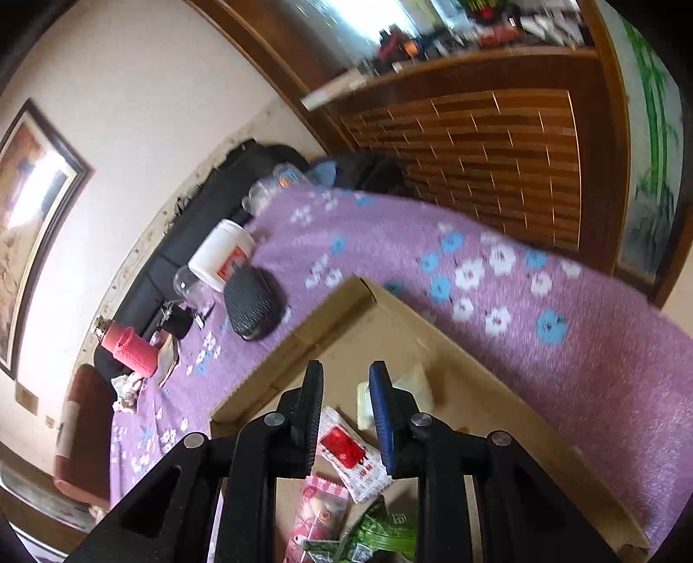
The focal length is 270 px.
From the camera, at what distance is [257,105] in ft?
4.231

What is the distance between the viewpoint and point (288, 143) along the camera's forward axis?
1.474 m

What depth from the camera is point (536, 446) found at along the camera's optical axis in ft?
0.337

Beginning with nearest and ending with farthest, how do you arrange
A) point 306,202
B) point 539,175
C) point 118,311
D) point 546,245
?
point 306,202, point 539,175, point 546,245, point 118,311

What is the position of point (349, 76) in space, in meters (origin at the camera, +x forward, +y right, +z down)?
(0.841, 0.031, -0.949)

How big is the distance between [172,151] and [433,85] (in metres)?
1.430

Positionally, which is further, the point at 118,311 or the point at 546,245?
the point at 118,311

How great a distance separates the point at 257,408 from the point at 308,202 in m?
0.345

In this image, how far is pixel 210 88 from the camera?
1.084m

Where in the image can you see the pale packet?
(412, 390)

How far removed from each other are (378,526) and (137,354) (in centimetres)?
59.4

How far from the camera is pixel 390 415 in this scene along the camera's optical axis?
8.4 cm

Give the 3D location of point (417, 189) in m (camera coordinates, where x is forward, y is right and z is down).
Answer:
(1.041, 0.321, -0.469)

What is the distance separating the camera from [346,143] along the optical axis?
4.039ft

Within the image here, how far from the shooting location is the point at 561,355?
12.3 cm

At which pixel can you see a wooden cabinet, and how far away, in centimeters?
(498, 152), 57.7 centimeters

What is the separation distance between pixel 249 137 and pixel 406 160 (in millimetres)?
1034

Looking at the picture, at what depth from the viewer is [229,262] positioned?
0.420m

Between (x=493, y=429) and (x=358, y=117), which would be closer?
(x=493, y=429)
